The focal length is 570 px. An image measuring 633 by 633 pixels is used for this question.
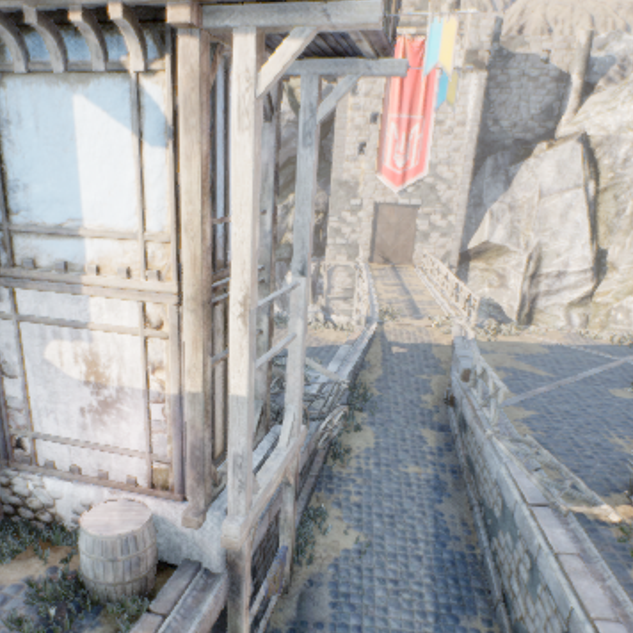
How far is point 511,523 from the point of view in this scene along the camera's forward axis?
10.8 meters

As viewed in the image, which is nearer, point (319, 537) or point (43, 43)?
point (43, 43)

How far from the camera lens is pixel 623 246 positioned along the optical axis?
36.9 m

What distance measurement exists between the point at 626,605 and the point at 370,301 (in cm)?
2047

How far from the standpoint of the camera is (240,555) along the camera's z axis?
24.6 feet

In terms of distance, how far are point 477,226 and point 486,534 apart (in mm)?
31576

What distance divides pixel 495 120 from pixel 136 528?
41.1m

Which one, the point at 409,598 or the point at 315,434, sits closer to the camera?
the point at 409,598

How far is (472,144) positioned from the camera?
39.6 metres

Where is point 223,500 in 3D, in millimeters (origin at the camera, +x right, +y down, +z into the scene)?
(-1357, 2683, 7827)

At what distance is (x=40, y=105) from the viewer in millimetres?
7046

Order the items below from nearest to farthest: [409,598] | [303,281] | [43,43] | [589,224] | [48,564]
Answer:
[43,43]
[48,564]
[303,281]
[409,598]
[589,224]

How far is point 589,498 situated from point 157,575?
780 cm

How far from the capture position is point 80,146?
7033 mm

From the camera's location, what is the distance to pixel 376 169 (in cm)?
3979

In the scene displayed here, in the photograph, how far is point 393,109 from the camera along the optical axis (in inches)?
1542

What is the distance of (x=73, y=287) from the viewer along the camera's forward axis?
7385 millimetres

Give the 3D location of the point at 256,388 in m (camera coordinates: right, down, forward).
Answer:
(-1.07, 1.33, 9.94)

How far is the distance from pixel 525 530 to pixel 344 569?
3.84 meters

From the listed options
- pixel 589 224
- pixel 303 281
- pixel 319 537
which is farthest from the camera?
pixel 589 224

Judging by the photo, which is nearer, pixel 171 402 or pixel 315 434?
pixel 171 402

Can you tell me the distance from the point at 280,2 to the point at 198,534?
20.9ft

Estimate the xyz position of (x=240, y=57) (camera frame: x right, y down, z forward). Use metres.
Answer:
(-0.80, -2.54, 6.25)
